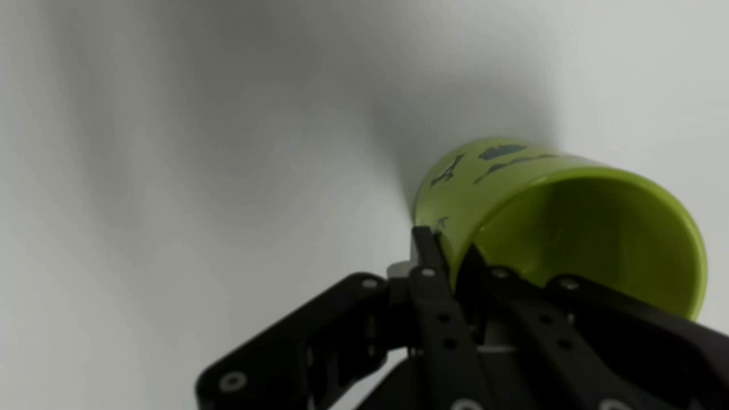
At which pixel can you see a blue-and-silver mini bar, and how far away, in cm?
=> I don't see a blue-and-silver mini bar.
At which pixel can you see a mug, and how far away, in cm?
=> [586, 228], 19.0 cm
